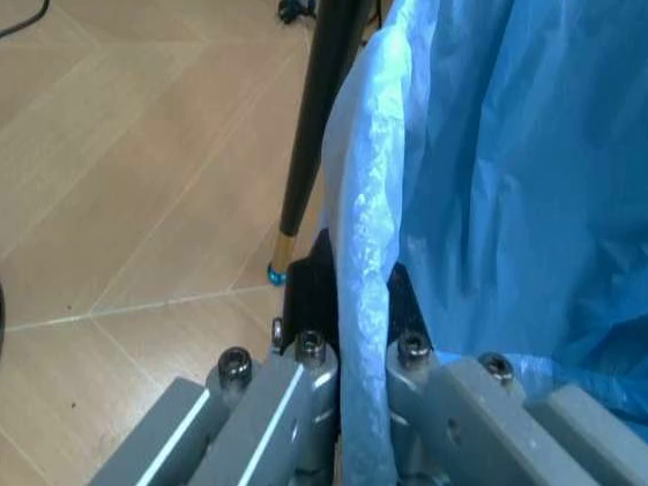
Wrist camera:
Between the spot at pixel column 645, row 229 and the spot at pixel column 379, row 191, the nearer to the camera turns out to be the spot at pixel column 379, row 191.
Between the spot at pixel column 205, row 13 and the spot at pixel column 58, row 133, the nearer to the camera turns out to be the spot at pixel column 58, row 133.
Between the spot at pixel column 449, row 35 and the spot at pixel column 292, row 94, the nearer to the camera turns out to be the spot at pixel column 449, row 35.
